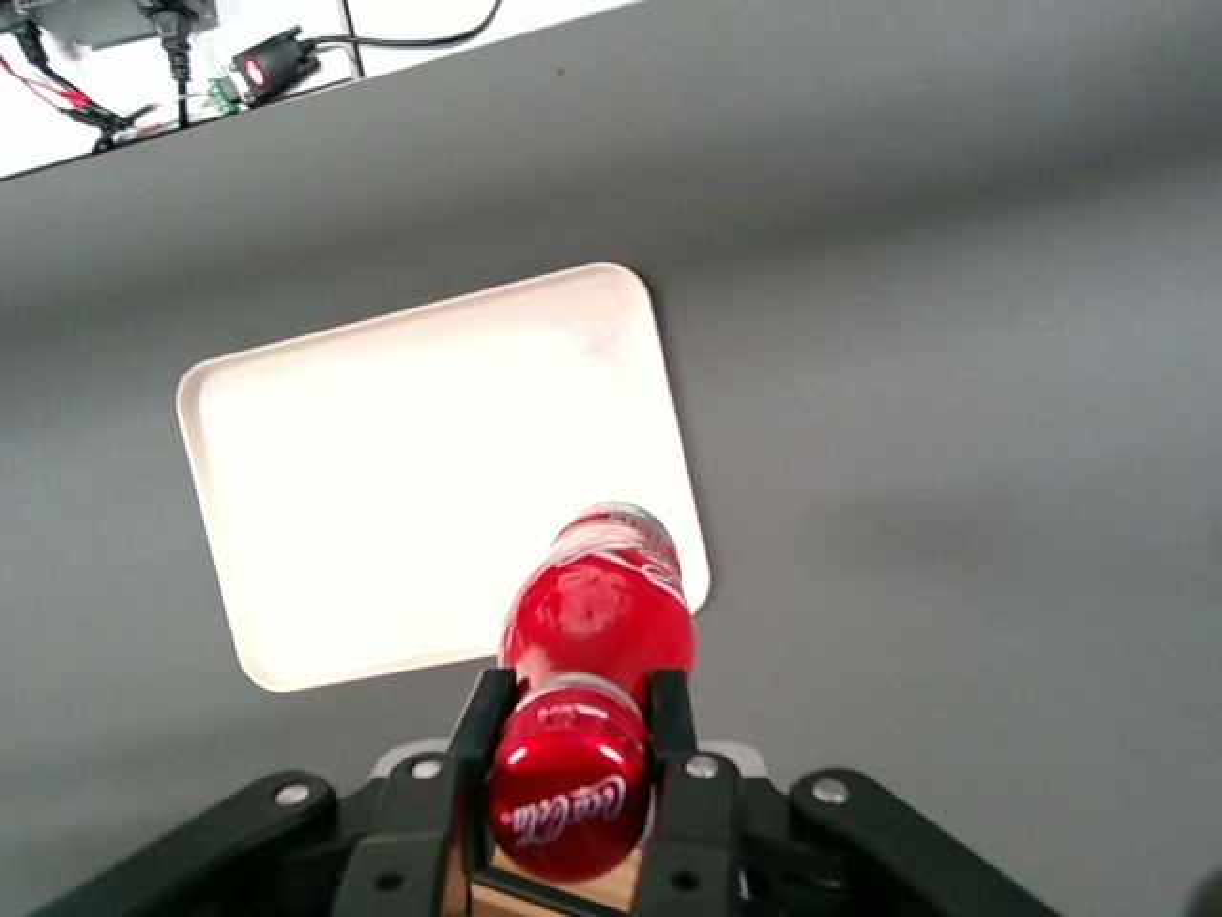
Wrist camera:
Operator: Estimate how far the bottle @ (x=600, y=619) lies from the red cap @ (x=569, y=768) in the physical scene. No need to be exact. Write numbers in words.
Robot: five centimetres
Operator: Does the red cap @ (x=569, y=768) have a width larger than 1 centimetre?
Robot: yes
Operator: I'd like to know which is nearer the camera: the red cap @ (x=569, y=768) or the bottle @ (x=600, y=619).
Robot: the red cap
